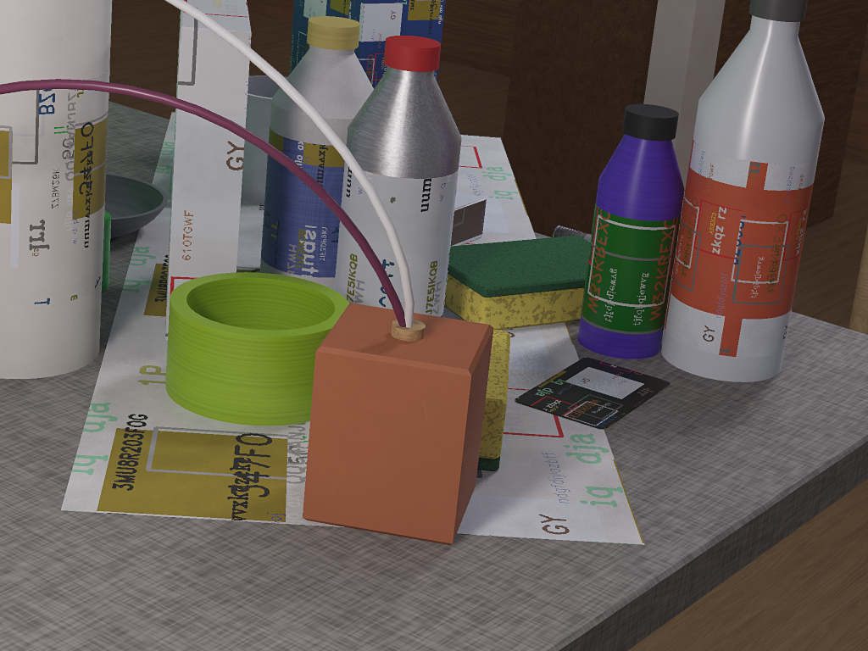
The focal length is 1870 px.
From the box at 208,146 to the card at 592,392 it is 24.5cm.
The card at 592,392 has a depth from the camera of 101.0cm.
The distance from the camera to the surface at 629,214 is 103.6cm.
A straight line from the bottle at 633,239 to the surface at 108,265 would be 30.4cm long.
